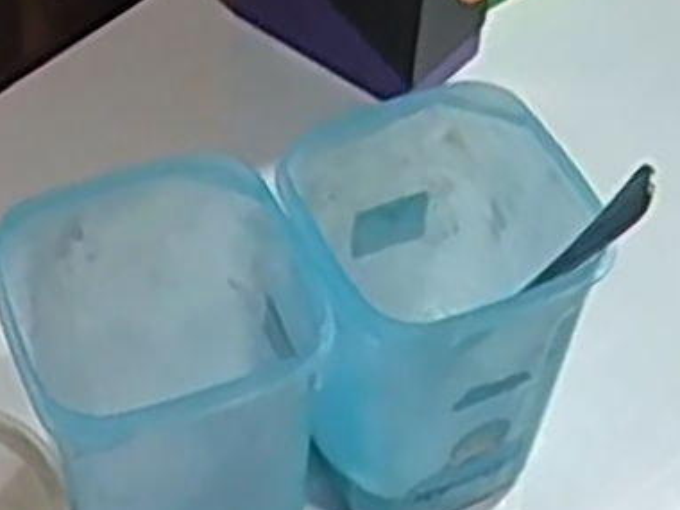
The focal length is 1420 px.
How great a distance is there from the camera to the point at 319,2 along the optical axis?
67.2 centimetres

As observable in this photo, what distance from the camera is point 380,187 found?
0.514 meters

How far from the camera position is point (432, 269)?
56.0 centimetres

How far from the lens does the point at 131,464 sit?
1.531ft

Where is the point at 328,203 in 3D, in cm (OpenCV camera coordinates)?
(-0.4, -1.9, 51.0)

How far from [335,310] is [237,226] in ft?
0.183

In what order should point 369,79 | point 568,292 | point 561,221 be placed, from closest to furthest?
point 568,292
point 561,221
point 369,79

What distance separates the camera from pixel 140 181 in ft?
1.569

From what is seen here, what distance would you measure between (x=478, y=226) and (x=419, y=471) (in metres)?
0.099

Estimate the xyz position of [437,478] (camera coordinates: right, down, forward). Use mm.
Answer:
(36, 82, 521)

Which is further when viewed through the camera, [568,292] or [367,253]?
[367,253]

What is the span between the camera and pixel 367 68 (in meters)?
0.679

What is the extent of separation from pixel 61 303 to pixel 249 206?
76mm

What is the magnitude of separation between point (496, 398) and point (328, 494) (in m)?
0.091

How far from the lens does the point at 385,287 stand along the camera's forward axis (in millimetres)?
552

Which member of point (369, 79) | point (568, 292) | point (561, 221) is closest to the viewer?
point (568, 292)

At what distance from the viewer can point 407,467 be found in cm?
51.1

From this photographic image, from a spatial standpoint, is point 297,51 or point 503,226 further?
point 297,51

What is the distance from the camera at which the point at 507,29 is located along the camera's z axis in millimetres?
829

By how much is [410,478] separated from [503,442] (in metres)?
0.038

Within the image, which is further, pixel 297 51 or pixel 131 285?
pixel 297 51

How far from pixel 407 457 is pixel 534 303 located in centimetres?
8.0

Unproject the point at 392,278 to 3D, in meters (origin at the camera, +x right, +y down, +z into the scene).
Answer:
(0.021, 0.009, 0.553)
